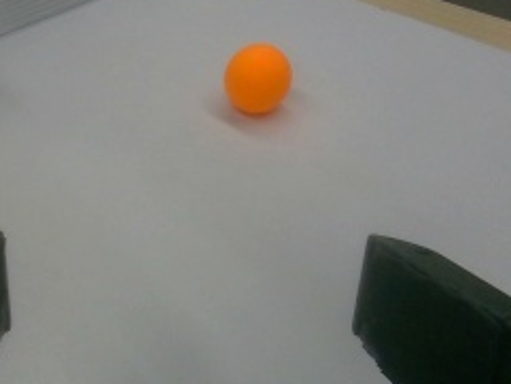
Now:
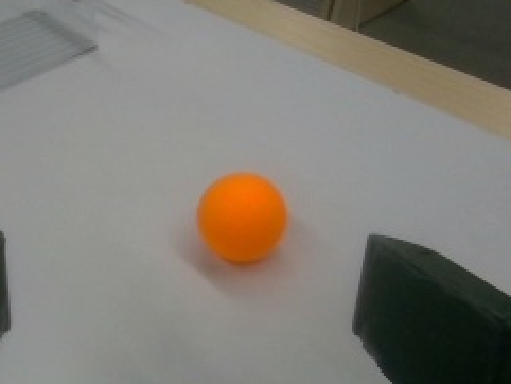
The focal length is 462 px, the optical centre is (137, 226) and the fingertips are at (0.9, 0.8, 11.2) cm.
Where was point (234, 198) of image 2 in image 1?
[252, 62]
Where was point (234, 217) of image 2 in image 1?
[251, 76]
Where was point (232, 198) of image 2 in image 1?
[250, 62]
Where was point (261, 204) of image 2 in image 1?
[273, 66]
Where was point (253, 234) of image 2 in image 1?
[265, 88]
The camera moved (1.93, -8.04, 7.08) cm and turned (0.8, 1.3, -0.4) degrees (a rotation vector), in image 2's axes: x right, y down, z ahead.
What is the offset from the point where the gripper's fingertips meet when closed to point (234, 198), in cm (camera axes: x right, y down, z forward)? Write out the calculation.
Match in image 1: (252, 62)
Lens distortion: small
With the camera's turn undone = (252, 62) rotated by (-0.8, -1.3, 0.4) degrees = (242, 71)
Disparity in y = 71 − 198 = -127 px
Pixels from centre = 71 − 226 = -155 px
Depth = (focal length × move down − pixels from centre × move ahead) / disparity = (462 × (-8.04) − (-155) × 7.08) / (-127) = (-3714.48 − (-1097.4)) / (-127) = -2617.08 / (-127) = 20.6 cm
Right of the camera = (x − centre x) × depth / focal length = (234 − 137) × 20.6 / 462 = 4.3 cm
Down from the camera = (y − centre y) × depth / focal length = (198 − 226) × 20.6 / 462 = -1.2 cm
From the fingertips = (right, down, depth) − fingertips = (4.3, -1.2, 20.6) − (0.9, 0.8, 11.2) = (3.4, -2.0, 9.4) cm
Between the fingers? no
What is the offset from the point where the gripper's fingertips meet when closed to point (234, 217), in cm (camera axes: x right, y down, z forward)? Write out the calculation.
Match in image 1: (251, 76)
Lens distortion: small
With the camera's turn undone = (251, 76) rotated by (-0.8, -1.3, 0.4) degrees = (240, 85)
Disparity in y = 85 − 217 = -132 px
Pixels from centre = 85 − 226 = -141 px
Depth = (focal length × move down − pixels from centre × move ahead) / disparity = (462 × (-8.04) − (-141) × 7.08) / (-132) = (-3714.48 − (-998.28)) / (-132) = -2716.2 / (-132) = 20.6 cm
Right of the camera = (x − centre x) × depth / focal length = (234 − 137) × 20.6 / 462 = 4.3 cm
Down from the camera = (y − centre y) × depth / focal length = (217 − 226) × 20.6 / 462 = -0.4 cm
From the fingertips = (right, down, depth) − fingertips = (4.3, -0.4, 20.6) − (0.9, 0.8, 11.2) = (3.4, -1.2, 9.4) cm
Between the fingers? no
